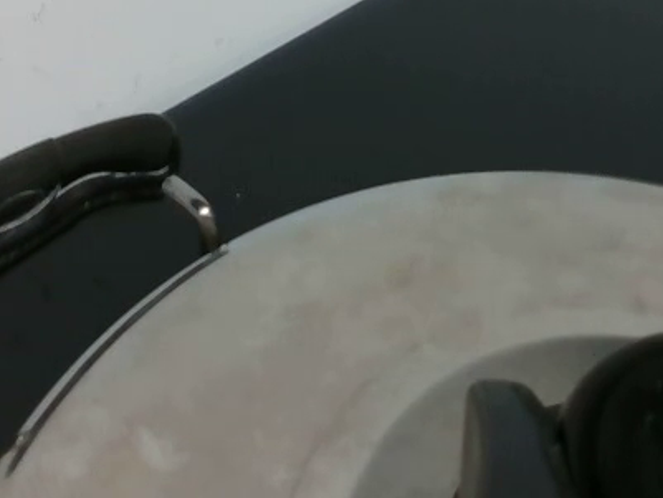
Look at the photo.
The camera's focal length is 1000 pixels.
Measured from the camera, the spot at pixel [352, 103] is 45 cm away.
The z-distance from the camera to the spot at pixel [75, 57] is 40 cm.
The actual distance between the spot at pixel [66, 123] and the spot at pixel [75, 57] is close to 3 cm.
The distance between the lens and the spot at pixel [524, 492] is 9 cm.
